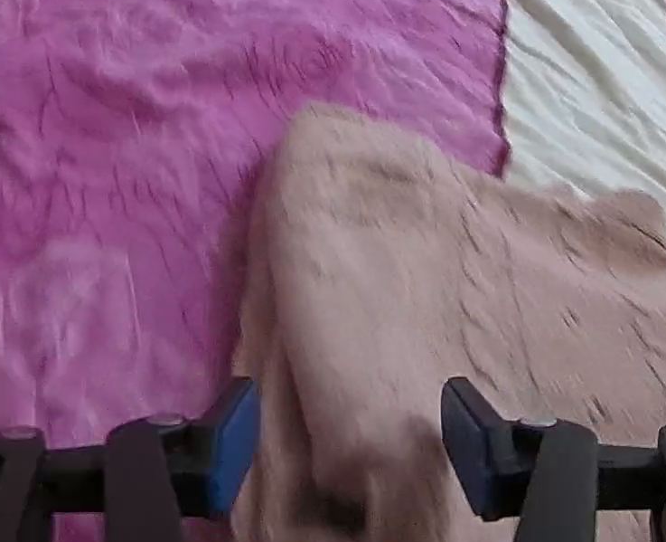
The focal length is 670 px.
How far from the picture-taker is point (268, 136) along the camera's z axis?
327mm

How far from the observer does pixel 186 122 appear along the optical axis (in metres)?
0.294

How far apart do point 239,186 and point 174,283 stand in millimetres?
64

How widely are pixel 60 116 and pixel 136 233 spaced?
0.069 m

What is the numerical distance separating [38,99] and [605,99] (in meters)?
0.461

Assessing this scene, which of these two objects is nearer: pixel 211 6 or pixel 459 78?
pixel 211 6

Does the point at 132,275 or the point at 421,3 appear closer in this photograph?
the point at 132,275

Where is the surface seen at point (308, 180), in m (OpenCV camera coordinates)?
(-0.009, -0.033, 0.242)

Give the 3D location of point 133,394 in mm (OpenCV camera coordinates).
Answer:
(-65, 41, 210)

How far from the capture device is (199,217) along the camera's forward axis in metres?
0.269

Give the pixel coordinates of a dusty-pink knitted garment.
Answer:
(483, 286)

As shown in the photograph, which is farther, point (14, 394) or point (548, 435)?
point (14, 394)

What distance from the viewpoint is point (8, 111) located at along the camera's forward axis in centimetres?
25.5

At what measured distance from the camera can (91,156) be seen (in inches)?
10.39

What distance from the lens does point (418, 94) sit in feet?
1.301

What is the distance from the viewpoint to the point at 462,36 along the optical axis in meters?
0.490

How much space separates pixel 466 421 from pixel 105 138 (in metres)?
0.211

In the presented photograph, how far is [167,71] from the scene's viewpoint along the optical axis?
302 mm
